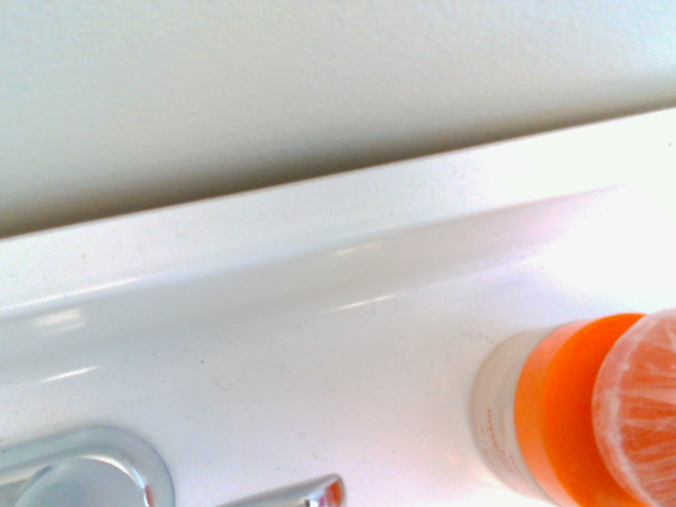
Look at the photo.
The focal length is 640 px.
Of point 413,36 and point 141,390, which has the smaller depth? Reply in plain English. Between point 413,36 and point 141,390, the one closer to the camera is point 141,390.
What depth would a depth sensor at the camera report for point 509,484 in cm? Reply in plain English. Along the camera's viewing axis, point 509,484 is 20.6 centimetres out.
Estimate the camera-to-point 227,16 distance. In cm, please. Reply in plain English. From the viewpoint of this photo, point 227,16 is 21.6 centimetres away.
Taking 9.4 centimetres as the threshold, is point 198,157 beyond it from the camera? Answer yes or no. Yes
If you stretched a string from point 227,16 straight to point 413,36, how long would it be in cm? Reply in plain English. A straight line from point 227,16 to point 413,36 would be 6.6 centimetres long.
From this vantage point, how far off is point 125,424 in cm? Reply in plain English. The range from the camera to point 125,424 is 19.9 centimetres.
